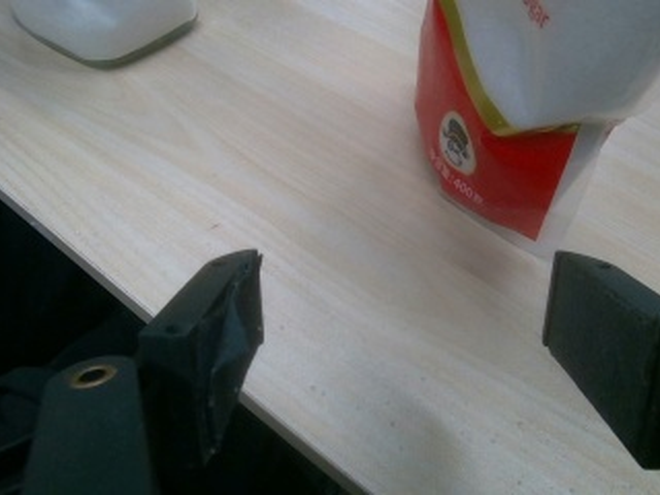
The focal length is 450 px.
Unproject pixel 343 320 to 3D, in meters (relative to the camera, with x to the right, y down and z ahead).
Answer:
(0.005, 0.025, 0.152)

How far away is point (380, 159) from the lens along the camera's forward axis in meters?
0.197

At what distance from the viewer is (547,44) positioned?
0.108 m

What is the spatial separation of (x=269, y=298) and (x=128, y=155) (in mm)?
91

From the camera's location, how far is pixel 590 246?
17.5cm

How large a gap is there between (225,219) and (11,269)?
0.742 feet

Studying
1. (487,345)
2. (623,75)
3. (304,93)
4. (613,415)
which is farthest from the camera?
(304,93)

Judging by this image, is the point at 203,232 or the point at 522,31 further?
the point at 203,232

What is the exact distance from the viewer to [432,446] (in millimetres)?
130

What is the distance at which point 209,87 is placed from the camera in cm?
22.1

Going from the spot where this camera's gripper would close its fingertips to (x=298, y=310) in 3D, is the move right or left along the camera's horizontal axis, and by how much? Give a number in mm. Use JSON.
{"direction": "left", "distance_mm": 28}

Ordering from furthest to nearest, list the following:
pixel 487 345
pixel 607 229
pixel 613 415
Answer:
pixel 607 229 > pixel 487 345 > pixel 613 415

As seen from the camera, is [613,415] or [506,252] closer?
[613,415]

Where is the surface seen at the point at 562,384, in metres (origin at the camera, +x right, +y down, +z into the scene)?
(0.076, 0.045, 0.141)

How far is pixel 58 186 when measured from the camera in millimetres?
181

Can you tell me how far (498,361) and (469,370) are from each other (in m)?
0.011

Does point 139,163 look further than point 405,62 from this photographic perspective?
No

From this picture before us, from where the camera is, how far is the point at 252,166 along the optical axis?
192 millimetres

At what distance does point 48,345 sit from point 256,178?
0.248 meters

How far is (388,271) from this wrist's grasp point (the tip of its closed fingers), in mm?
53

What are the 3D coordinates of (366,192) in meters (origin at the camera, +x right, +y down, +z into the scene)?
(0.015, -0.023, 0.186)

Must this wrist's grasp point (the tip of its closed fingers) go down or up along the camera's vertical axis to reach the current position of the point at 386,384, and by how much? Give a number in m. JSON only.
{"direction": "down", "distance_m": 0.037}

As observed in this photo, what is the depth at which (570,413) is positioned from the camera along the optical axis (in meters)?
0.136

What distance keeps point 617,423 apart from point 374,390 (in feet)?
0.248

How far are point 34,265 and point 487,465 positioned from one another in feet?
1.058

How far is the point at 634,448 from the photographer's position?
70mm

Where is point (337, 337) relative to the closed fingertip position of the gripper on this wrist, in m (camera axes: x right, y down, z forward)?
(-0.014, 0.023, 0.037)
